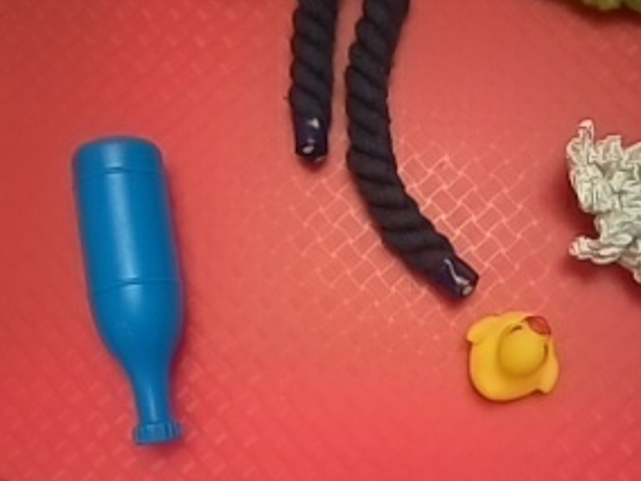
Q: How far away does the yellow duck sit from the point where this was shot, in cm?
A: 27.7 centimeters.
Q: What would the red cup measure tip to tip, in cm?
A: Not in this picture.
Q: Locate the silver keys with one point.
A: Not in frame.
